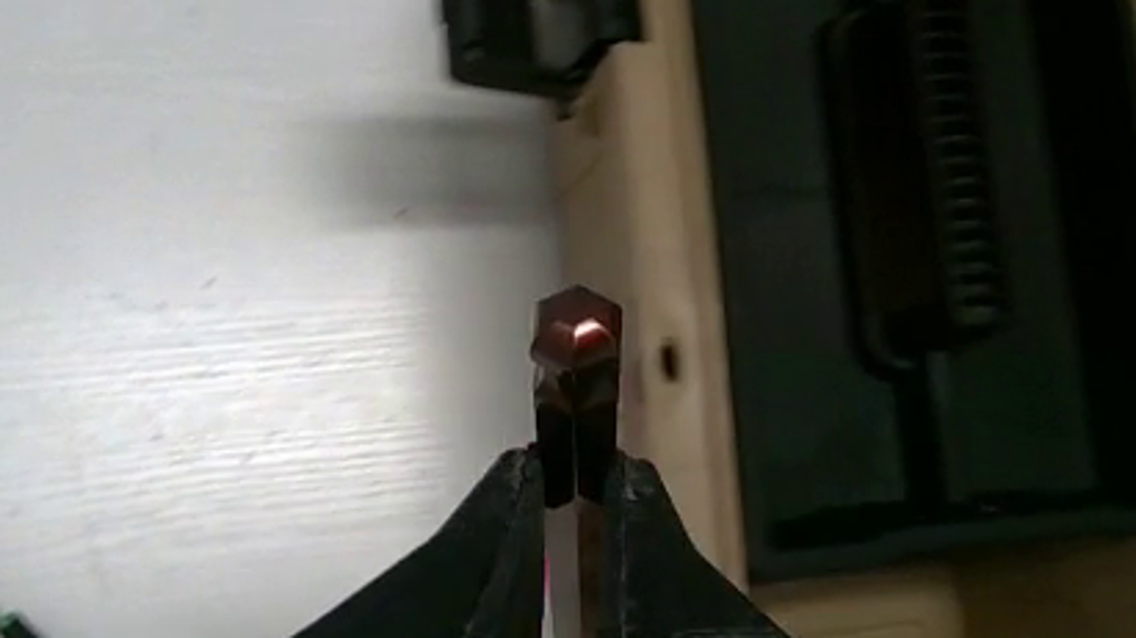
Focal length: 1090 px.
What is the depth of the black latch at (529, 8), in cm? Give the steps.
Actual span ≈ 6.4 cm
Edges: (442, 15), (638, 1)
Span in the image = √((638 − 442)² + (15 − 1)²) = 196 px
Distance from the camera = focal length × actual span / span in the image = 1090 × 6.4 / 196 = 35.6 cm
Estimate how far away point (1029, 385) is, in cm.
43.8
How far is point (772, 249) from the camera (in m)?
0.406
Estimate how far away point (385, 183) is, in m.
0.488
